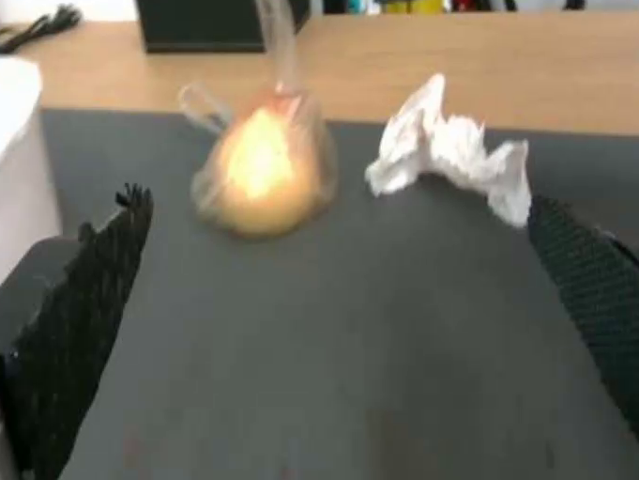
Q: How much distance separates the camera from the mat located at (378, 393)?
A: It's 0.233 meters away.
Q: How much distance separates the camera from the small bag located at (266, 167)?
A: It's 0.295 meters away.
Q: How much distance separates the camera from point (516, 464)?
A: It's 0.205 meters away.
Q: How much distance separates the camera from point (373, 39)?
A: It's 0.538 meters away.
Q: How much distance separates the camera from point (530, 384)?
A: It's 0.229 meters away.
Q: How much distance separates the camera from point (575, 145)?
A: It's 0.355 meters away.
